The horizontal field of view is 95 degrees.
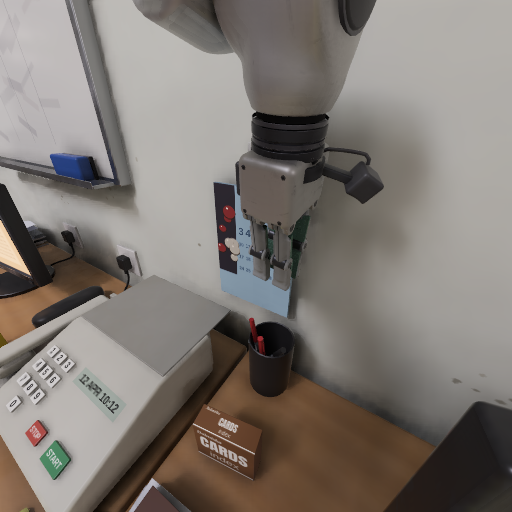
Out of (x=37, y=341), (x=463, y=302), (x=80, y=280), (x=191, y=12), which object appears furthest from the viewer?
(x=80, y=280)

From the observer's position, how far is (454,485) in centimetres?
11.3

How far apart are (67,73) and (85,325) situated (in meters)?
0.480

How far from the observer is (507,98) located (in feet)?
0.657

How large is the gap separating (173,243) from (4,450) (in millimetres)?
419

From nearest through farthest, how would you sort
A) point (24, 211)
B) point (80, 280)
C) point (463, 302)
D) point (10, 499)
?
point (463, 302)
point (10, 499)
point (80, 280)
point (24, 211)

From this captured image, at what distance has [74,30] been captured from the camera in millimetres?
390

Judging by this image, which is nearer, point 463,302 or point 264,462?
point 463,302

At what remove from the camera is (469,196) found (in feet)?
0.785

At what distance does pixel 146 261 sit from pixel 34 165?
1.526 feet

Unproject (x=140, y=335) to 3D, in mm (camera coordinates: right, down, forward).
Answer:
(-204, 141, 413)

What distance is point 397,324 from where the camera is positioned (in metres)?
0.337

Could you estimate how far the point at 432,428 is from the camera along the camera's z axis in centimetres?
38.0

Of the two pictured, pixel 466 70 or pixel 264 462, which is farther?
pixel 264 462

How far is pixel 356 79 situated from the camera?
0.248m

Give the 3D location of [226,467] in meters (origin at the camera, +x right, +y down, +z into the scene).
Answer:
(-0.043, 0.305, 0.336)

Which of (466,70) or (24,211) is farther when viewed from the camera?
(24,211)

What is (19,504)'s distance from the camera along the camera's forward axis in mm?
301

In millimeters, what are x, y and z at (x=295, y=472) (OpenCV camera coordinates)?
(56, 309, 332)

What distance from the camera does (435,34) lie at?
207 millimetres

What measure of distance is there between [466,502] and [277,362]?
0.284m

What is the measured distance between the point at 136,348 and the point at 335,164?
0.414 m

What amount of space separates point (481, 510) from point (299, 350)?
1.238 ft
